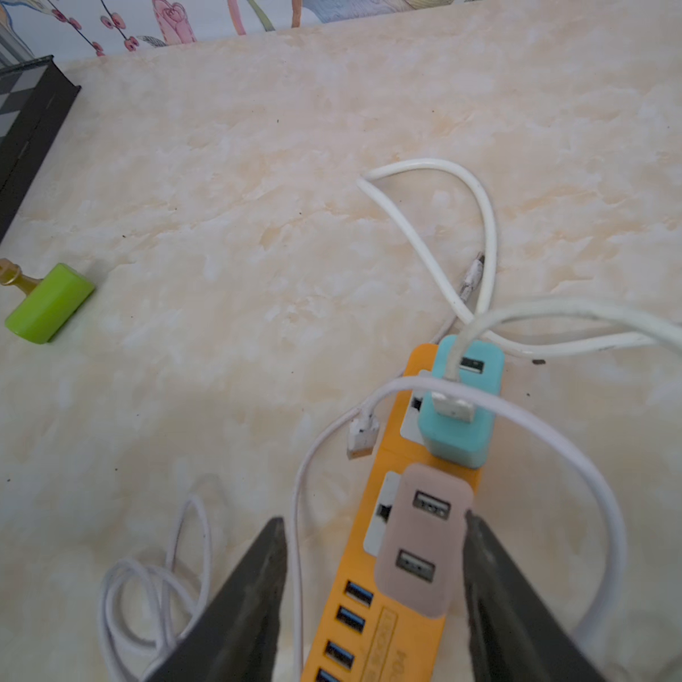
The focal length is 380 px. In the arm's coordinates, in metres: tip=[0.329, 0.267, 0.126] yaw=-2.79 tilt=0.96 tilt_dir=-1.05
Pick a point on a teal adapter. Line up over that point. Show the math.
Teal adapter: at (456, 439)
Where the gripper would land: (402, 544)
Offset right in the image ≈ 0.021 m
Offset up in the image ≈ 0.033 m
Image right, in the arm's axes = (cos(yaw), sin(yaw)) = (cos(-2.79), sin(-2.79)) = (-0.939, -0.344)
Image up, in the arm's axes = (-sin(yaw), cos(yaw)) = (0.344, -0.939)
Move = offset right * image right + offset up * image up = 0.021 * (-0.939, -0.344) + 0.033 * (0.344, -0.939) = (-0.008, -0.038) m
Goal = tip + move = (0.329, 0.267) + (-0.008, -0.038) = (0.321, 0.229) m
Length of the move = sqrt((-0.008)^2 + (-0.038)^2) = 0.039 m
Lined up to begin with (within 0.02 m)? 0.039 >= 0.02, so no
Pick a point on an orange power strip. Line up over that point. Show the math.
Orange power strip: at (377, 640)
Where the gripper would land: (402, 544)
Offset right in the image ≈ -0.017 m
Offset up in the image ≈ -0.031 m
Image right, in the arm's axes = (cos(yaw), sin(yaw)) = (cos(-2.79), sin(-2.79)) = (-0.939, -0.344)
Image up, in the arm's axes = (-sin(yaw), cos(yaw)) = (0.344, -0.939)
Move = offset right * image right + offset up * image up = -0.017 * (-0.939, -0.344) + (-0.031) * (0.344, -0.939) = (0.005, 0.035) m
Goal = tip + move = (0.329, 0.267) + (0.005, 0.035) = (0.334, 0.302) m
Length of the move = sqrt(0.005^2 + 0.035^2) = 0.035 m
Lined up to begin with (within 0.02 m)? 0.035 >= 0.02, so no
